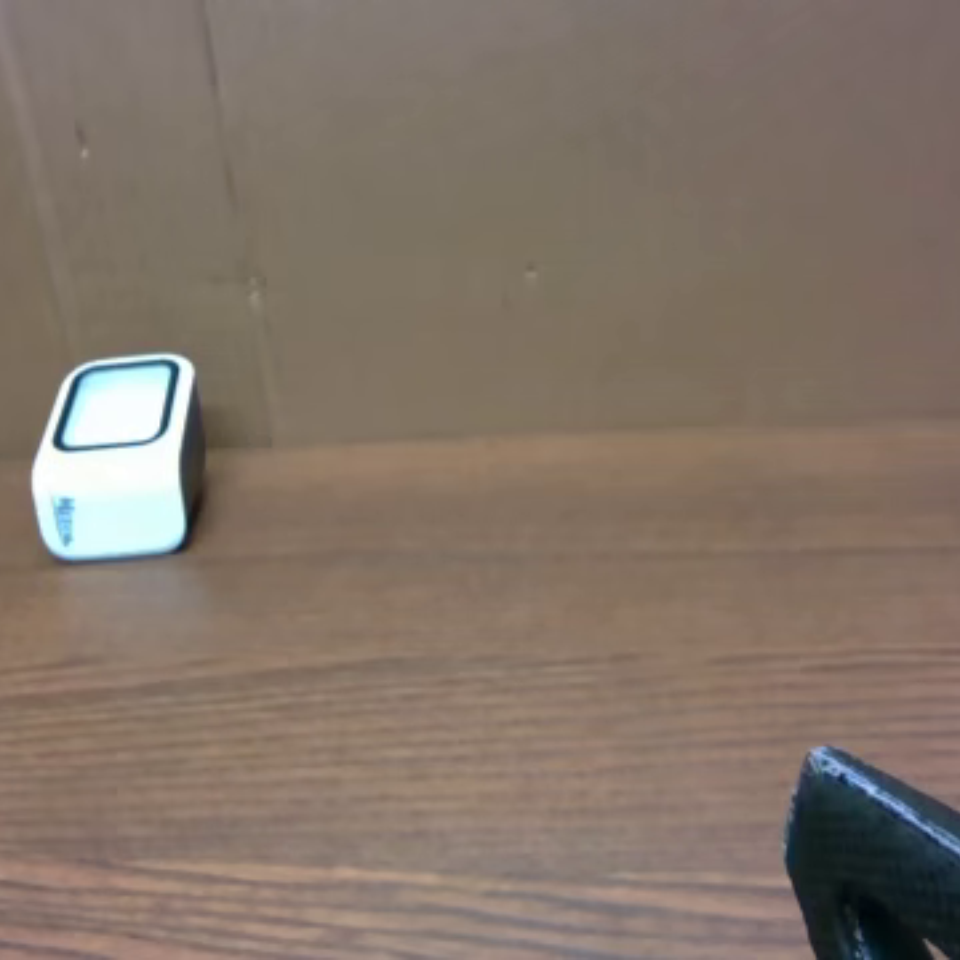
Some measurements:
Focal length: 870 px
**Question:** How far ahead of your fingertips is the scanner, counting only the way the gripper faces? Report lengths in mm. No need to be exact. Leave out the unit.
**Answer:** 394

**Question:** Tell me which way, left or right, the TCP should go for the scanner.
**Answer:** left

